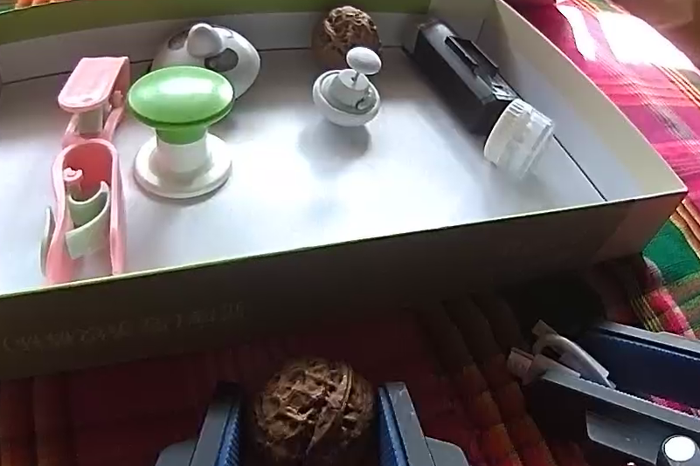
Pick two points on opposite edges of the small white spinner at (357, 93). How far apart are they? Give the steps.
Physical span ≈ 2.2 cm
Opposite edges: (337, 69), (375, 115)
Span in the image = √((375 - 337)² + (115 - 69)²) = 60 px
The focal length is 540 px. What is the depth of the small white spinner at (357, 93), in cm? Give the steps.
Distance = focal length · physical span / span in the image = 540 · 2.2 / 60 = 19.8 cm
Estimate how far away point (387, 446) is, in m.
0.101
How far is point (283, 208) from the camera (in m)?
0.171
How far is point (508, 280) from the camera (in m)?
0.158
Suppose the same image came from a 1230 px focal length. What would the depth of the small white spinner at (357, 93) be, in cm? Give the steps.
Distance = focal length · physical span / span in the image = 1230 · 2.2 / 60 = 45.1 cm
